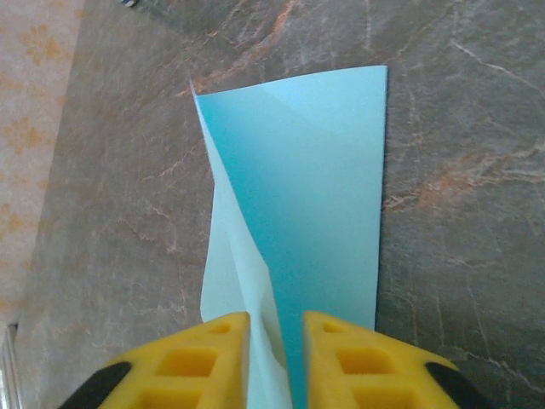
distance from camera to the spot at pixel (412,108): 4.2 in
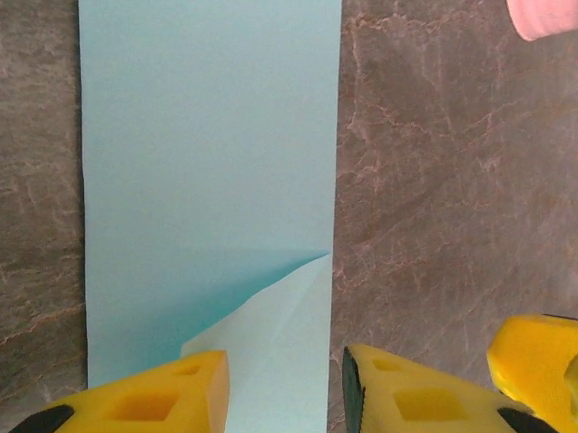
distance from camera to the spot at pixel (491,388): 11.9 in
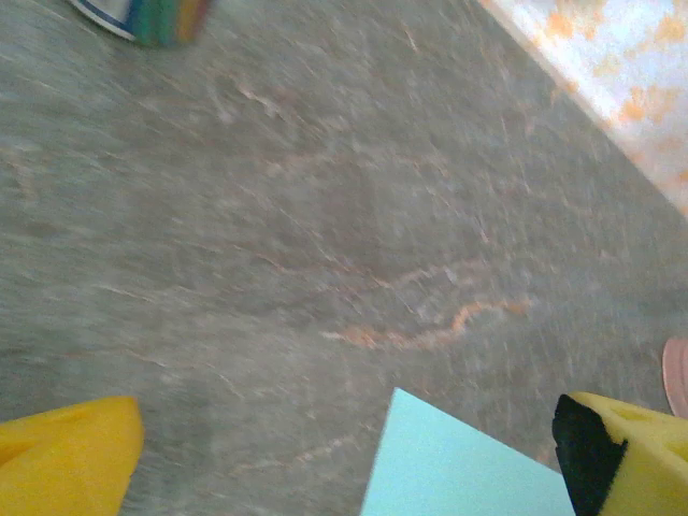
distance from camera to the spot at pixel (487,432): 10.0 in
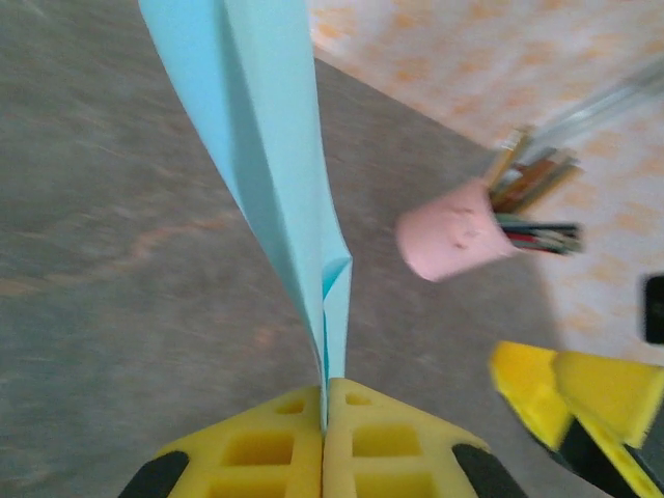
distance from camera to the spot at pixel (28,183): 9.9 in
